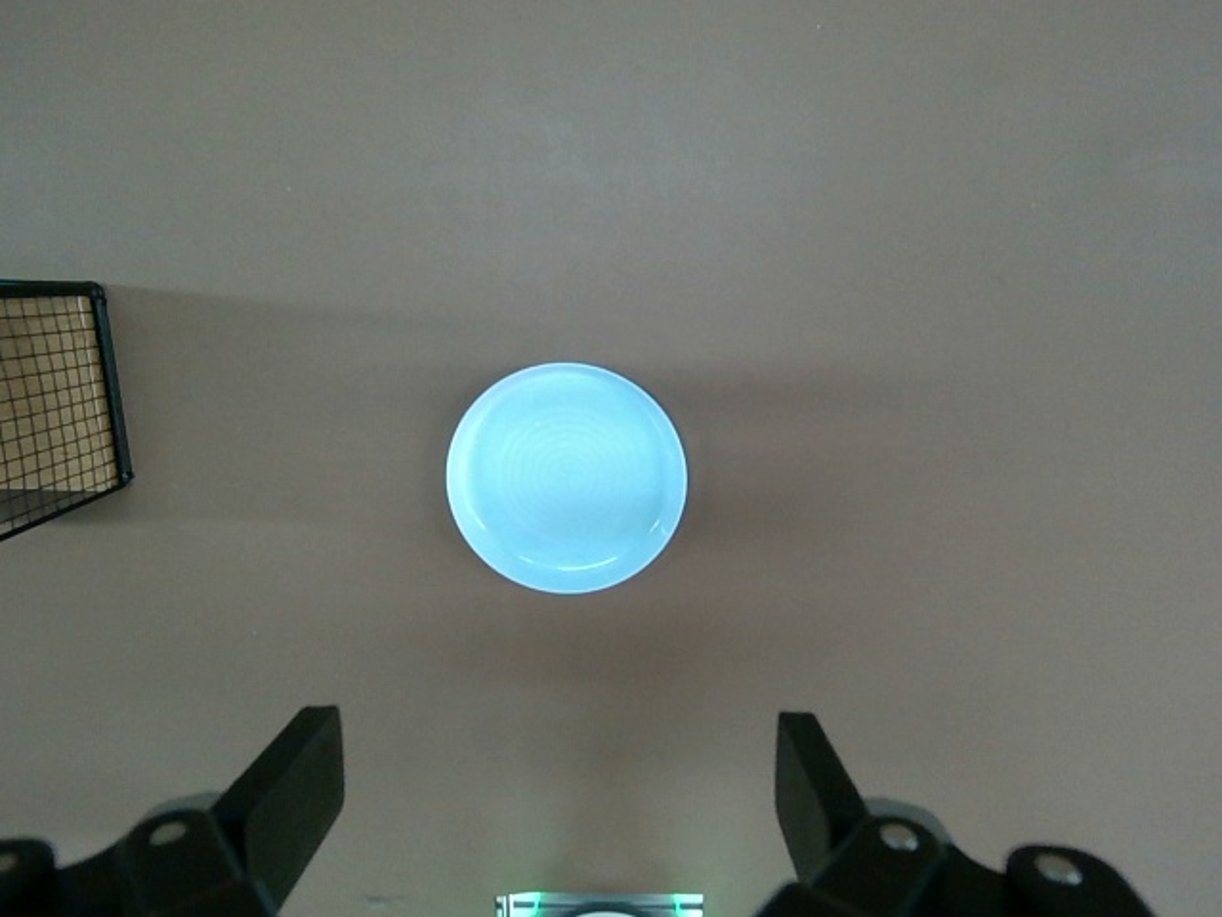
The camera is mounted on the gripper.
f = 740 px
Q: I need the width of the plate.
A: 7.2 in
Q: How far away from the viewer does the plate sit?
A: 22.7 in
